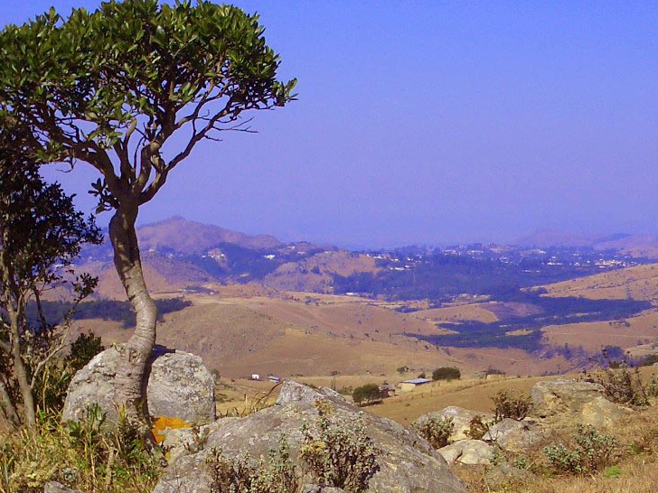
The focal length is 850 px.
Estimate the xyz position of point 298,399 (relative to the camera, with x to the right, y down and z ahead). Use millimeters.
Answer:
(-316, 1585, 8679)

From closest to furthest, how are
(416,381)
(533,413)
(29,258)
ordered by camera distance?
(29,258) → (533,413) → (416,381)

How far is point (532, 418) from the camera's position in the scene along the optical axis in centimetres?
1514

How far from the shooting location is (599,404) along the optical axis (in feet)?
47.6

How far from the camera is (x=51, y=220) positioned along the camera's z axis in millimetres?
11493

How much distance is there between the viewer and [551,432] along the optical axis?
500 inches

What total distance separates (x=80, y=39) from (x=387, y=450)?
214 inches

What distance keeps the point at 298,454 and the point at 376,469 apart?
72 cm

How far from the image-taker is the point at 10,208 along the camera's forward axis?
11.0 metres

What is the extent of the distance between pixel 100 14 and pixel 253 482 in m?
5.59

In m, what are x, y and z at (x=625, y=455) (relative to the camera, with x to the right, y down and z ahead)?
(3.68, 2.60, 10.54)

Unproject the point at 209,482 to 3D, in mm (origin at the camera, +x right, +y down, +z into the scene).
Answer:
(-1016, 2003, 7056)

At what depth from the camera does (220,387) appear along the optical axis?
36.5 m

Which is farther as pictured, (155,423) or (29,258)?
(29,258)

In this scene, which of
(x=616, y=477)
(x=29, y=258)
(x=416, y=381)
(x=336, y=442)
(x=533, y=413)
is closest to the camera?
(x=336, y=442)

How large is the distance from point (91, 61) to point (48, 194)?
2.76 metres

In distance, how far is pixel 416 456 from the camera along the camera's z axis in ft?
26.9

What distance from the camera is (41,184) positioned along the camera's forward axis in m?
11.3

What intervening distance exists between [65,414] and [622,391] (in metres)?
10.4

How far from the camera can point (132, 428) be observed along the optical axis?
9.07 metres

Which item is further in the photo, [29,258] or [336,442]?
[29,258]

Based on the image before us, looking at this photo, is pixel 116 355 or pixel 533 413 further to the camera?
pixel 533 413

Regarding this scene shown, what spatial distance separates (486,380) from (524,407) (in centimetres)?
2006
